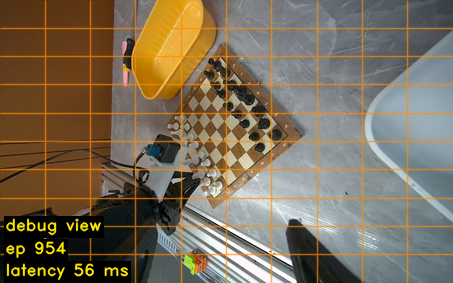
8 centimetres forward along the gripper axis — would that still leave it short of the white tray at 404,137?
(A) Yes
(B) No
A
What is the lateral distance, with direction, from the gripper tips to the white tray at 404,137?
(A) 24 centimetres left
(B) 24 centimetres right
B
